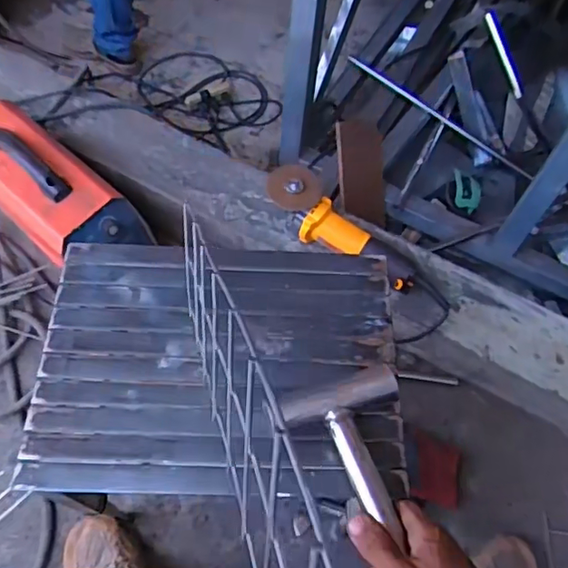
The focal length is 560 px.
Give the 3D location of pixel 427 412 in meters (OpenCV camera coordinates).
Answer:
(0.246, 0.220, 0.959)

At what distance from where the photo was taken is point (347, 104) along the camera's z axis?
1600mm

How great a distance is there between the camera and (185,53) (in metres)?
1.80

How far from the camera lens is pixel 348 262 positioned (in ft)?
2.03

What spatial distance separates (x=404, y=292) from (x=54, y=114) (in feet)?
2.48

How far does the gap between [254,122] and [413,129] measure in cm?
48.5

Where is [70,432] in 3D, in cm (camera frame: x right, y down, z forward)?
(-19.4, 13.5, 50.8)

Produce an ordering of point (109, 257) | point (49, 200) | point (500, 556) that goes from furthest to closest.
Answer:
point (49, 200), point (500, 556), point (109, 257)

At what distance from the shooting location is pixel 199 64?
5.736 feet

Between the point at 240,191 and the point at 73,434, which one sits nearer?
the point at 73,434

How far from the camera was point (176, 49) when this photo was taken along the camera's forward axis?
1.80 metres

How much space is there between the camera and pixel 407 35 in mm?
1649

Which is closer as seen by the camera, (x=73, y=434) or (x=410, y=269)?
(x=73, y=434)

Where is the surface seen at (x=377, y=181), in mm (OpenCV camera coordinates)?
(203, -223, 1221)

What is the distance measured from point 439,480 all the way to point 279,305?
0.44 m

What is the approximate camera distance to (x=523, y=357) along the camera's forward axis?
89.3cm

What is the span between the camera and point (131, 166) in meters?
1.05

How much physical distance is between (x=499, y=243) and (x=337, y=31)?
0.60 meters

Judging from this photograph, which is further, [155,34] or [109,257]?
[155,34]

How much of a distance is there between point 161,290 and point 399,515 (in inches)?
12.37

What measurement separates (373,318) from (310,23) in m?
0.71

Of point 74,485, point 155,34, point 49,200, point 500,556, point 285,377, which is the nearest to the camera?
point 74,485

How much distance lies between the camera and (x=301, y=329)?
0.56 metres
